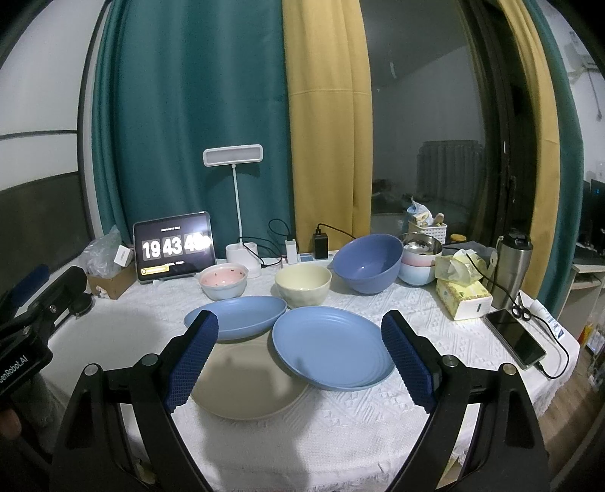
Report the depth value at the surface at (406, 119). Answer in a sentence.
The distance from the camera to the surface at (406, 119) is 83.5 cm.
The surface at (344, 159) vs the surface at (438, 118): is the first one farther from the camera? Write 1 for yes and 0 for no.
0
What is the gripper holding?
Nothing, it's open and empty
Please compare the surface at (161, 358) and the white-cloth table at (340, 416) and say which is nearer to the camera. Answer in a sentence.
In this photo, of the surface at (161, 358) and the white-cloth table at (340, 416), the one closer to the camera is the surface at (161, 358).
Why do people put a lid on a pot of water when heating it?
A lid traps heat and steam, so the water boils faster.
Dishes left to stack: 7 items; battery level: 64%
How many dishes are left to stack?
There are 7 items left to stack.
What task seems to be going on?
Sorting or stacking plates and bowls
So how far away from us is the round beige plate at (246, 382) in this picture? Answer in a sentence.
In camera coordinates, the round beige plate at (246, 382) has a depth of 29.6 cm.
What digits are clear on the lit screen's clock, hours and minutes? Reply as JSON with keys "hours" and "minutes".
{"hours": "19", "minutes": "43"}
